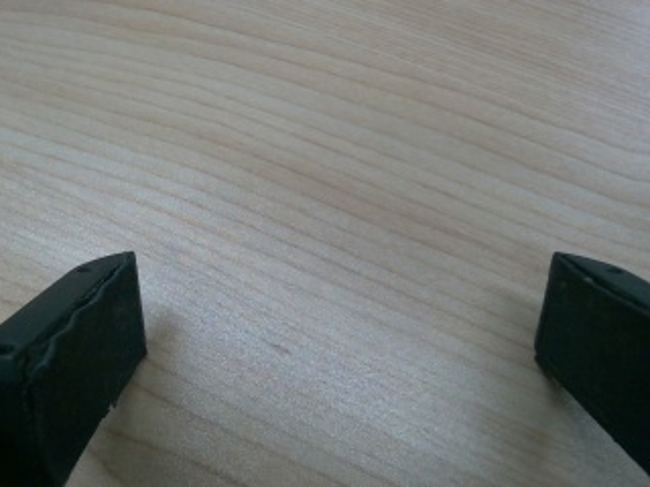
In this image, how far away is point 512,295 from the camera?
0.105 metres

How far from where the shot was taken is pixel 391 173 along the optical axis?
0.118 m

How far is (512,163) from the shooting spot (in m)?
0.122

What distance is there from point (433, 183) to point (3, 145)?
118 mm

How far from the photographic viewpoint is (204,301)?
100mm

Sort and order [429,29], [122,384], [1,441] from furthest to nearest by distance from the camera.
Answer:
[429,29]
[122,384]
[1,441]

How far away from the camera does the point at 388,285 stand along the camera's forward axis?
0.341ft

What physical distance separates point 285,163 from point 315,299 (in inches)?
1.54

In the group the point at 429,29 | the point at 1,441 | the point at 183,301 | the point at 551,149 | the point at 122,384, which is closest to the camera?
the point at 1,441

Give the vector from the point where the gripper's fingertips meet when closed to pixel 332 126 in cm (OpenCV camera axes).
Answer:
(-0.1, -4.2, 1.2)

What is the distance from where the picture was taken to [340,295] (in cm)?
10.2

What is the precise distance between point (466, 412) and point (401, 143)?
7.1 cm

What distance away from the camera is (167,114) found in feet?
0.407

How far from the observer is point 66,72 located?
13.0cm

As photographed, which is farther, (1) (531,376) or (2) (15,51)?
(2) (15,51)

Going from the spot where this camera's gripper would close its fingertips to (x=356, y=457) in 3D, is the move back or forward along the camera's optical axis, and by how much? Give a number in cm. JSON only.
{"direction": "back", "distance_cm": 2.5}

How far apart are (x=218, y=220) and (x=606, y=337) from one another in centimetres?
8.3

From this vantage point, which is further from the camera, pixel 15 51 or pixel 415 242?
pixel 15 51

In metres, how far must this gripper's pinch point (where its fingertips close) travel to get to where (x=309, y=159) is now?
0.033

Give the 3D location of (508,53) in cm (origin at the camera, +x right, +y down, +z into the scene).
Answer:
(5.8, -6.0, 14.2)

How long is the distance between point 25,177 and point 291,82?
7.9cm

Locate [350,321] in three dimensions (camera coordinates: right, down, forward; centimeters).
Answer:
(0.6, 1.8, 10.0)

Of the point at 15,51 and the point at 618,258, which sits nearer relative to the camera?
the point at 618,258

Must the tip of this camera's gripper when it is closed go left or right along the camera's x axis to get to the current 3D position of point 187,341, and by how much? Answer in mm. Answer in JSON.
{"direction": "left", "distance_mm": 33}

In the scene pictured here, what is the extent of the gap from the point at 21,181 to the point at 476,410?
0.124 metres

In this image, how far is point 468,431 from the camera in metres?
0.091

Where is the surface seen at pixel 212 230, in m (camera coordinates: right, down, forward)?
(-0.028, -0.003, 0.108)
